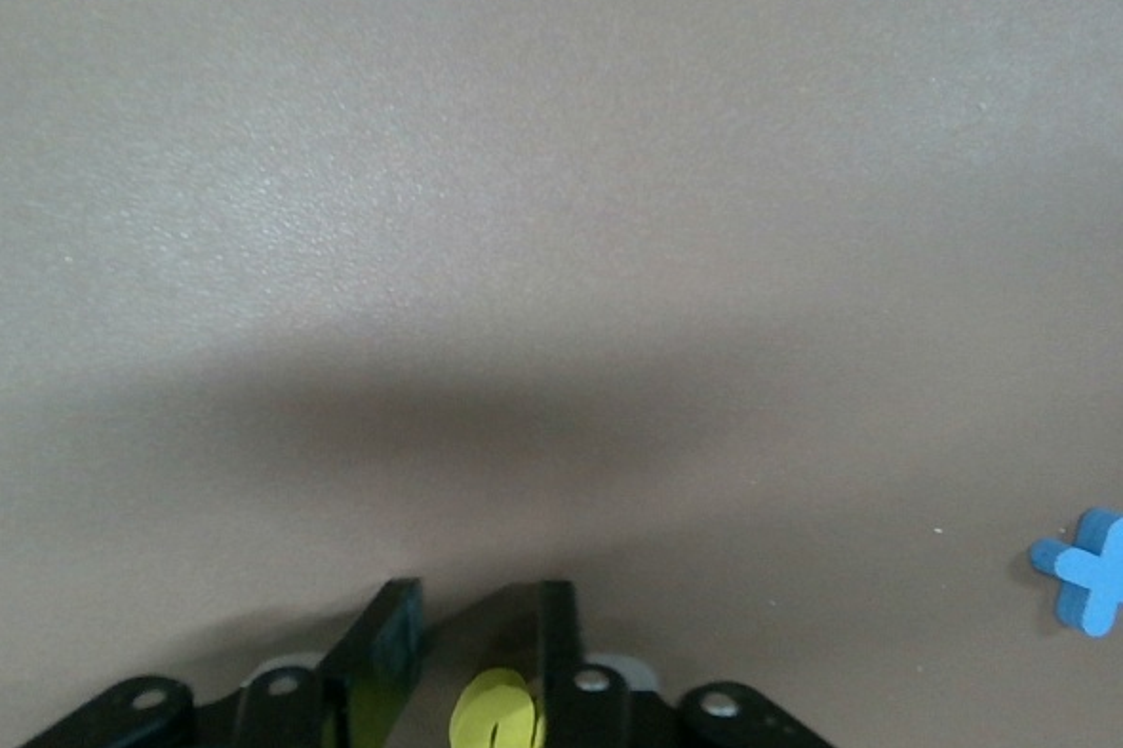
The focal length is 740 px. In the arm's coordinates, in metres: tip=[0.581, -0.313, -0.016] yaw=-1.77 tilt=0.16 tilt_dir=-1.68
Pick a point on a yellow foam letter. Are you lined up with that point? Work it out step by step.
Yellow foam letter: pixel (495, 728)
Spot straight below the gripper: (473, 623)
Error right in the image ≈ 0.004 m
Error up in the image ≈ -0.019 m
Image right, in the arm's axes = (cos(yaw), sin(yaw)) = (cos(-1.77), sin(-1.77)) = (-0.198, -0.980)
Image up, in the arm's axes = (-sin(yaw), cos(yaw)) = (0.980, -0.198)
Move = error right · image right + error up · image up = 0.004 · (-0.198, -0.980) + (-0.019) · (0.980, -0.198) = (-0.019, 0.000) m
Goal = tip + move = (0.581, -0.313) + (-0.019, 0.000) = (0.562, -0.313) m
Length of the move = √((-0.019)² + 0.000²) = 0.019 m
Lined up (within 0.02 m)? 0.019 < 0.02, so yes
